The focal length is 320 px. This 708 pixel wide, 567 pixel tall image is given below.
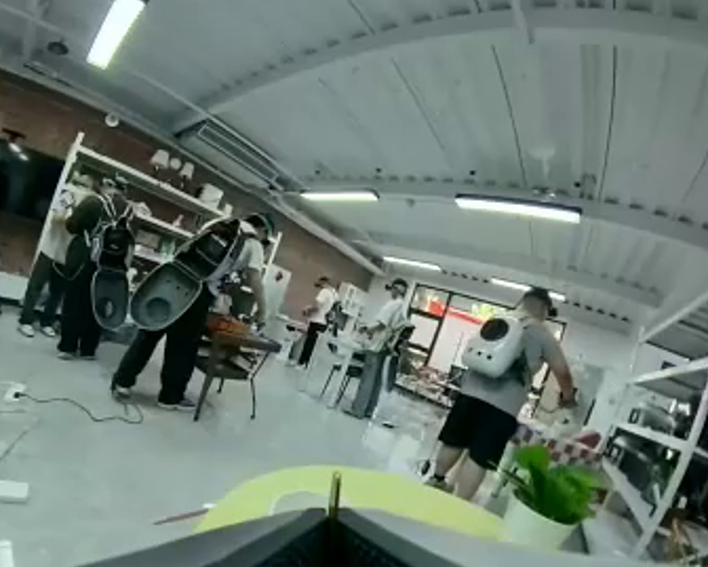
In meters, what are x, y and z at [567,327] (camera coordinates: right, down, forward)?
(3.644, 0.628, 4.950)

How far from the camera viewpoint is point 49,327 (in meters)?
2.179

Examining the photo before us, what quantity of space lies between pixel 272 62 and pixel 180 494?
3.170 m

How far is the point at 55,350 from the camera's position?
1.876m

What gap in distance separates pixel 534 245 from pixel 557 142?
6.834 feet

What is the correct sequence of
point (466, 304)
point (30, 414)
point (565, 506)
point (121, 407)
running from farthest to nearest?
point (466, 304) → point (121, 407) → point (30, 414) → point (565, 506)

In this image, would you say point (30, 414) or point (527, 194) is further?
point (527, 194)

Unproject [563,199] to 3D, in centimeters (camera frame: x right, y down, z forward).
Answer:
(200.0, -85.7, 285.1)

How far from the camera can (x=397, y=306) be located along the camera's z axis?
11.343ft

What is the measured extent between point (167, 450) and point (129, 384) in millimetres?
641

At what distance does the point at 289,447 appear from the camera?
78.84 inches

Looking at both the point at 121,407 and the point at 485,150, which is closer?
the point at 121,407

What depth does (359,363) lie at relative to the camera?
3.606 metres

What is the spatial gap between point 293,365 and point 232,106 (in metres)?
3.719

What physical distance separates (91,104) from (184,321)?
334.1 cm

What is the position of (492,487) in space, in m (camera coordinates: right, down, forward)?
(1.327, 1.813, 2.459)

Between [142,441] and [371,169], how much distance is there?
364.0 centimetres

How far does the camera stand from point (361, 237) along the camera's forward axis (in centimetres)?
555.5

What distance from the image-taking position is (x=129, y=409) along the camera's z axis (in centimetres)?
159.3

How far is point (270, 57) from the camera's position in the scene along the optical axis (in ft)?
7.987

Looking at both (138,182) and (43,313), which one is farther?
(138,182)

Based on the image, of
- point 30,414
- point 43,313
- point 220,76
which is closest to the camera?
point 30,414

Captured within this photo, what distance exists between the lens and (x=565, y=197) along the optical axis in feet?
9.325
